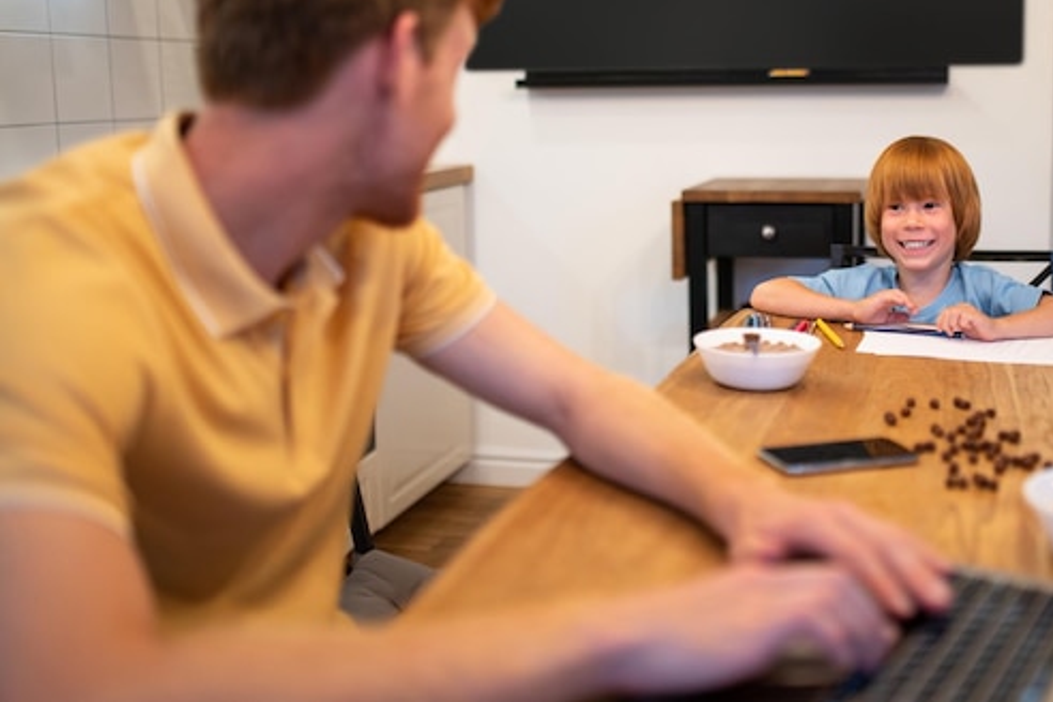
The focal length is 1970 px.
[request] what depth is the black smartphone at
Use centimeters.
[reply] About 174 centimeters.
